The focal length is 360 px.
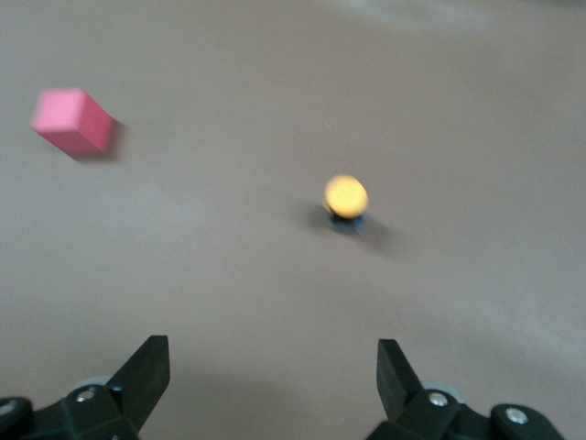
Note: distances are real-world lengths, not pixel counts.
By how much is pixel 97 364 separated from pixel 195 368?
0.12m

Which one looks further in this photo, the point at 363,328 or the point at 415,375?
the point at 363,328

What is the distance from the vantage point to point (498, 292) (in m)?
0.37

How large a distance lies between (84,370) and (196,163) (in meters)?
0.28

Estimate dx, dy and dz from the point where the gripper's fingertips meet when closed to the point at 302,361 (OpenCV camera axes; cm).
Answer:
(1.7, 8.3, 20.9)

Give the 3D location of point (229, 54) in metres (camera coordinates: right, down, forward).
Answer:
(-0.099, -0.251, 0.523)

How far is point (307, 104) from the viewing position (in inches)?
18.76

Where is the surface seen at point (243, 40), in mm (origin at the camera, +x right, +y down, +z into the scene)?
(-79, -274, 528)

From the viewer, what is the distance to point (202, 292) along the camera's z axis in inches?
16.22

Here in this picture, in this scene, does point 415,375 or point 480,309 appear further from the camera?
point 480,309

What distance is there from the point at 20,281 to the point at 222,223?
10.70 inches

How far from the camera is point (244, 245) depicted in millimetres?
424

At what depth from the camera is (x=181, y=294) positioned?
41.4cm

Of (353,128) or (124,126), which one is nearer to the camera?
(353,128)

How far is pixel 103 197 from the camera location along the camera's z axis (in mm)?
471

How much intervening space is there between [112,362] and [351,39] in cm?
51.7

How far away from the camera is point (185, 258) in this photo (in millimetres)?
428

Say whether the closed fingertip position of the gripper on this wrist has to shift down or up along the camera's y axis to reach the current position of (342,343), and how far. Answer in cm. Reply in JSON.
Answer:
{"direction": "down", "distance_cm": 6.4}

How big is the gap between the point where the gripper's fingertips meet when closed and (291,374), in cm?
22.7

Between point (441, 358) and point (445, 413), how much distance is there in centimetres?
29.2

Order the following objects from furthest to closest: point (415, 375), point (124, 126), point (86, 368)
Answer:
point (124, 126) → point (86, 368) → point (415, 375)

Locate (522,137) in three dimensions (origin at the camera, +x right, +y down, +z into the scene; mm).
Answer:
(271, -104, 421)

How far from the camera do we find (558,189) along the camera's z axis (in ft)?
1.30

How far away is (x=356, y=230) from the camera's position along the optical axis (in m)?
0.41

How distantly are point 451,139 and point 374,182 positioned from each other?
0.11 m

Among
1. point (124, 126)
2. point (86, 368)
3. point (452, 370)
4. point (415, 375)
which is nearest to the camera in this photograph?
point (415, 375)

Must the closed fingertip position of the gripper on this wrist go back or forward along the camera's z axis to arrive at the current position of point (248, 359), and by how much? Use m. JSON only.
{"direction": "forward", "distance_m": 0.217}
